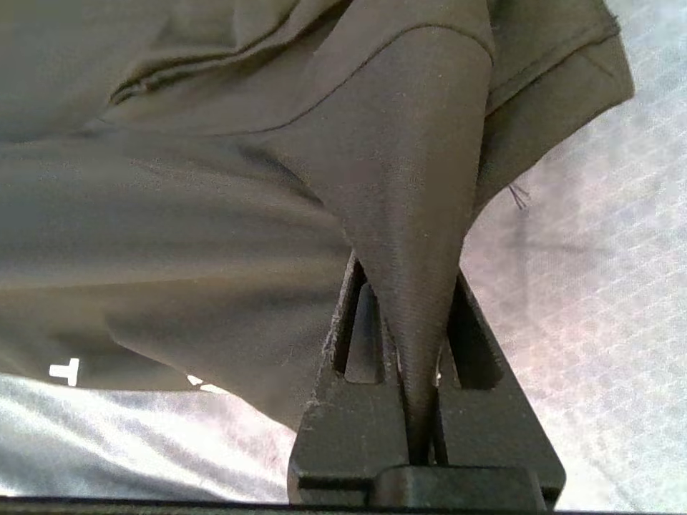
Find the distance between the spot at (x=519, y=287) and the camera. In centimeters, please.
19.2 cm
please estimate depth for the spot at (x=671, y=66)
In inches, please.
6.1 in
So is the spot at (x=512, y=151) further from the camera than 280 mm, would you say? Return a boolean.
false
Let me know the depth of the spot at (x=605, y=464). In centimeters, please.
19.0 cm
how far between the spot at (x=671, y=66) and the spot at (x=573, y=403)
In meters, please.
0.134 m
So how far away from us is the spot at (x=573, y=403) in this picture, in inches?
7.5 in
